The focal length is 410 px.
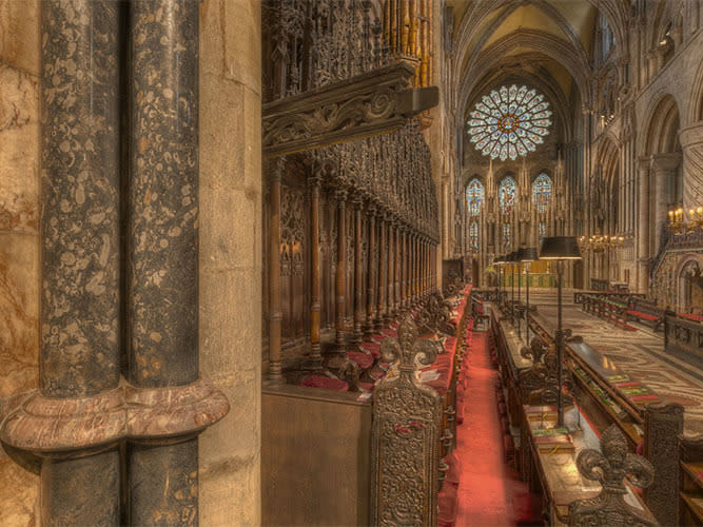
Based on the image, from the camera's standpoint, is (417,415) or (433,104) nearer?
(433,104)

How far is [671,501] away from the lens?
10.2 feet

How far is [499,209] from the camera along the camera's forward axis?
3295 centimetres

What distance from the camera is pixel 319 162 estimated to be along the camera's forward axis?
3.61m

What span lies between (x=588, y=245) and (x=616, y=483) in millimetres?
26608

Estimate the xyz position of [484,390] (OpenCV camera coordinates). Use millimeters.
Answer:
(2380, 2293, 7613)

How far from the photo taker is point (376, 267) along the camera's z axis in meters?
6.52

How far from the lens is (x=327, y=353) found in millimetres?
4055

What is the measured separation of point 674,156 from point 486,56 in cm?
1646

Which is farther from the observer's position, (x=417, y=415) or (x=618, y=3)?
(x=618, y=3)

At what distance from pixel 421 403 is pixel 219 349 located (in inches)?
45.5

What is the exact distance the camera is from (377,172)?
5.44 metres

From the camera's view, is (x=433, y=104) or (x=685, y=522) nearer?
(x=433, y=104)

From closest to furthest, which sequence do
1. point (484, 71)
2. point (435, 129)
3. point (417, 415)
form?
point (417, 415) < point (435, 129) < point (484, 71)

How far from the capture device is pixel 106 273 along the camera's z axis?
3.87 feet

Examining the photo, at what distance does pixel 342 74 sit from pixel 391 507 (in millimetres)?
3694

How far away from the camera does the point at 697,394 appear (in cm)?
664

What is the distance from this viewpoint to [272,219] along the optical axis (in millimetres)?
3034

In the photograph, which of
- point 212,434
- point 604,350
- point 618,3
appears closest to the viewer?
point 212,434

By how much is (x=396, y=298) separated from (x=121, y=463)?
21.9 feet

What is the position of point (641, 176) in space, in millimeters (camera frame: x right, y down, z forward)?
(13320, -4018, 19866)

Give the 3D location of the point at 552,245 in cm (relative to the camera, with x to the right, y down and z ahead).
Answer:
(215, -20, 458)

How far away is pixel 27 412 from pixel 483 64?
3556 centimetres
